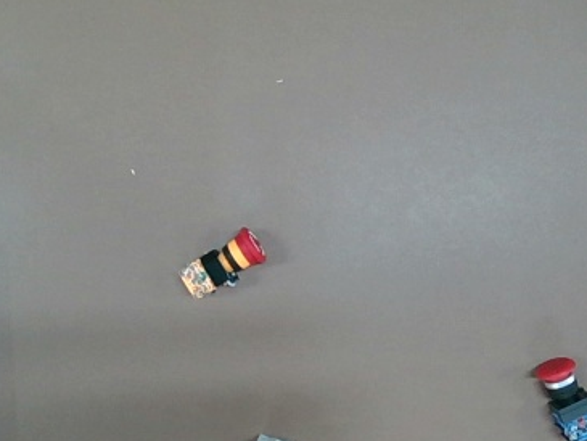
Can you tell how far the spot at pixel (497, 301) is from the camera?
roughly 23.4 inches

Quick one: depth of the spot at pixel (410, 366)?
roughly 23.5 inches

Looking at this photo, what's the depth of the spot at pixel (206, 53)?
roughly 24.5 inches

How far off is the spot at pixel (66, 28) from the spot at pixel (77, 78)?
roughly 1.9 inches

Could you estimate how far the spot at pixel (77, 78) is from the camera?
roughly 24.7 inches

